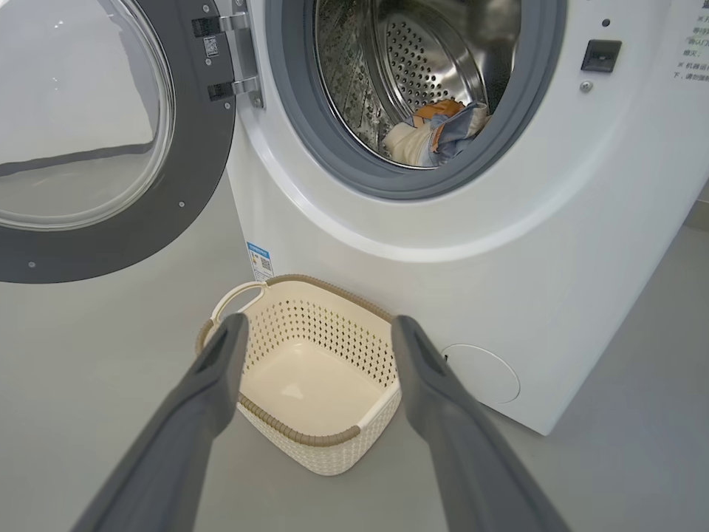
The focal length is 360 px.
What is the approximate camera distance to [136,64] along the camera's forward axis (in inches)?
14.05

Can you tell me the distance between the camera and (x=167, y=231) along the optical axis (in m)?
0.474

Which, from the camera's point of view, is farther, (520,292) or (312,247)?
(312,247)

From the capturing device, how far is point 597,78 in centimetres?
27.8

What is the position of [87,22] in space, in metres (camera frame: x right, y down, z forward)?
(-0.254, -0.234, 0.307)

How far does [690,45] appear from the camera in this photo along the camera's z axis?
230 millimetres

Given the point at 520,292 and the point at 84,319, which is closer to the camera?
the point at 520,292

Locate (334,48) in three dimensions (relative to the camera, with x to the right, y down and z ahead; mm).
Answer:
(-27, -304, 501)

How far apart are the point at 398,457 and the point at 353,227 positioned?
0.307 meters

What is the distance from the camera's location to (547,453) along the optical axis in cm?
48.1

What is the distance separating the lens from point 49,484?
43.4 centimetres

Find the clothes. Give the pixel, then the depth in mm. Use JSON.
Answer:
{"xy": [437, 133], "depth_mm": 477}

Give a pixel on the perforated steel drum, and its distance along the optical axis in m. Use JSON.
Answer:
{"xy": [427, 51], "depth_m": 0.596}

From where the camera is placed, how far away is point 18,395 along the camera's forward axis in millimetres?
543

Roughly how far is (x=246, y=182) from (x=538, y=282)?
433 mm

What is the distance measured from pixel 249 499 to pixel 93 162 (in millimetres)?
446

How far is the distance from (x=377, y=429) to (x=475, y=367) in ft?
0.496

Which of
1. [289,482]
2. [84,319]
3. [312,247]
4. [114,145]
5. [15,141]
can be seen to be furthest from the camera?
[84,319]

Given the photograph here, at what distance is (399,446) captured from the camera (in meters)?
0.486

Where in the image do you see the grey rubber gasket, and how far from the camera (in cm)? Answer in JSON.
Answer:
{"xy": [353, 170], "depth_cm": 46.7}
